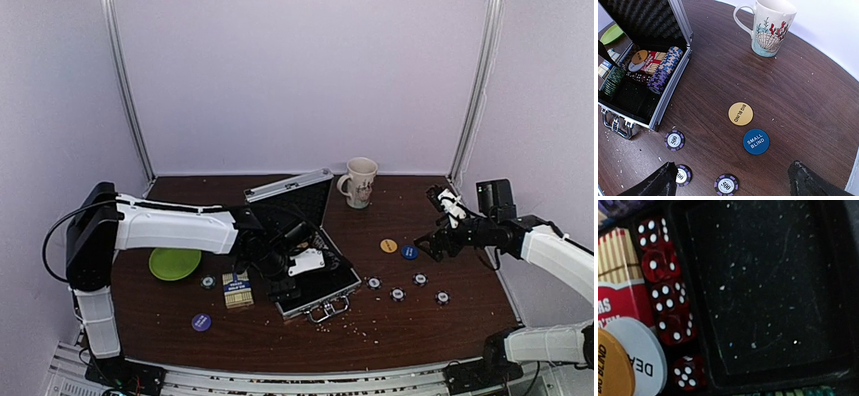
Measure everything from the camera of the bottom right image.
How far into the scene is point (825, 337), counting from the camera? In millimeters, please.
120 mm
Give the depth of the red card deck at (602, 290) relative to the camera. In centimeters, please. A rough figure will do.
14 cm
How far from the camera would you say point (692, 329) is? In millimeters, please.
135 mm
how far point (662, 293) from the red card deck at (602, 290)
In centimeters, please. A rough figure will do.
4 cm
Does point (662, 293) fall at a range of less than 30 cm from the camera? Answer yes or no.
yes
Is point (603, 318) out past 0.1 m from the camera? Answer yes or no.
yes
